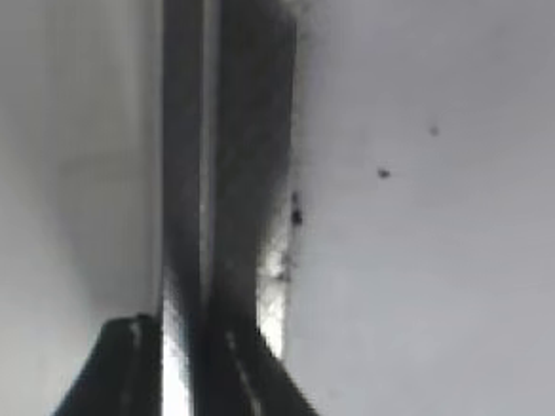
**Can the camera see the frame strip right now?**
Yes.

**Report the depth value at the spot at (322,339).**
12.2 cm.

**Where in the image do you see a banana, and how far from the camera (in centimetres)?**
This image doesn't seem to have a banana in it.

